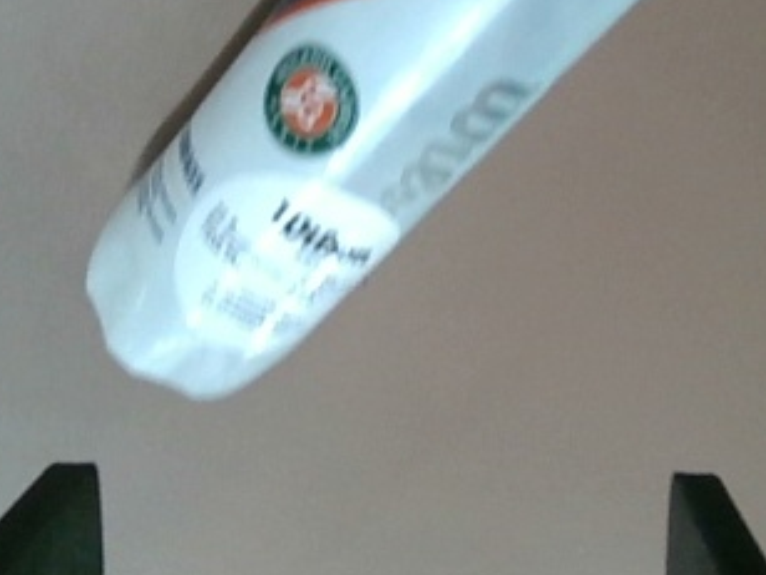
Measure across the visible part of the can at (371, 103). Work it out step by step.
True size ≈ 6.9 cm
Edges: (277, 11), (454, 185)
Size in the image = √((454 - 277)² + (185 - 11)²) = 248 px
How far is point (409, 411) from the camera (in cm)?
43.5
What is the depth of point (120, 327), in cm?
30.0
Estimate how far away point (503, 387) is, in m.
0.431
